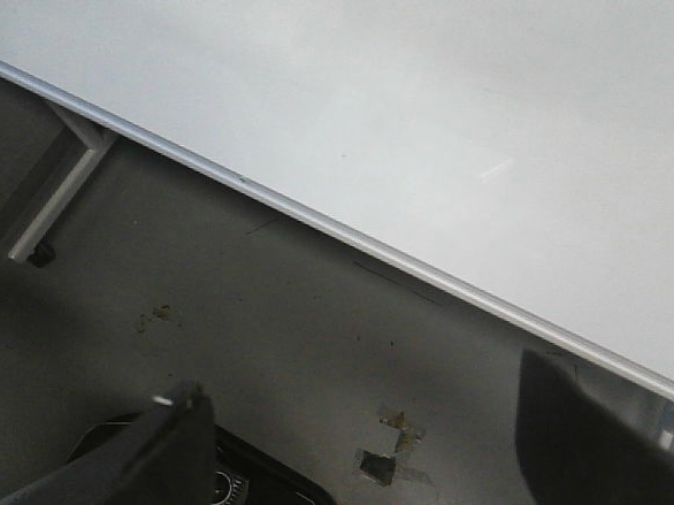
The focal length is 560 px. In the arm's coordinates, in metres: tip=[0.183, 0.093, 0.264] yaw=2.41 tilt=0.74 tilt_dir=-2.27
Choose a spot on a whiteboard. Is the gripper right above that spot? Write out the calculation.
Whiteboard: at (453, 104)
Going straight down, the gripper lands at: (387, 482)
Offset right in the picture ~ 0.055 m
Offset up in the picture ~ 0.227 m
Picture right, in the arm's axes = (cos(yaw), sin(yaw)) = (cos(2.41), sin(2.41)) = (-0.744, 0.668)
Picture up, in the arm's axes = (-sin(yaw), cos(yaw)) = (-0.668, -0.744)
Move = offset right * picture right + offset up * picture up = 0.055 * (-0.744, 0.668) + 0.227 * (-0.668, -0.744) = (-0.193, -0.132) m
Goal = tip + move = (0.183, 0.093) + (-0.193, -0.132) = (-0.010, -0.039) m
Length of the move = sqrt((-0.193)**2 + (-0.132)**2) = 0.234 m
Lined up (within 0.02 m)? 0.234 >= 0.02, so no
